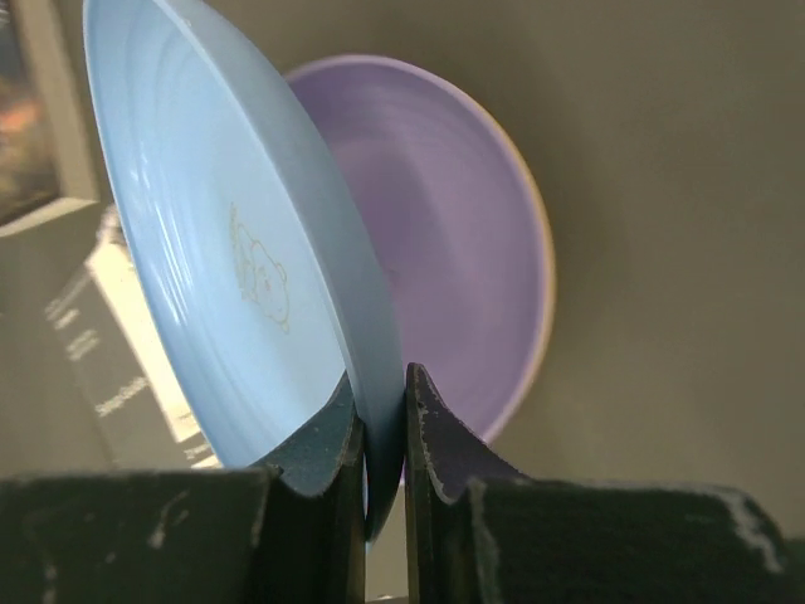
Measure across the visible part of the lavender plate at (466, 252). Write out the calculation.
Physical size ≈ 16.1 cm
Edges: (380, 57), (523, 398)
Size in pixels = √((523 − 380)² + (398 − 57)²) = 370 px
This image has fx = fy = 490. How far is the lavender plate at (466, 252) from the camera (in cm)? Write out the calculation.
Depth = focal length × physical size ÷ size in pixels = 490 × 16.1 ÷ 370 = 21.3 cm
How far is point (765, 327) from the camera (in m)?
0.198
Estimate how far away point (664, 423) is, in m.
0.220
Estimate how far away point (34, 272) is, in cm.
42.0
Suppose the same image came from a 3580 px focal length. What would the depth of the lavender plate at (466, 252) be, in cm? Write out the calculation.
Depth = focal length × physical size ÷ size in pixels = 3580 × 16.1 ÷ 370 = 155.8 cm
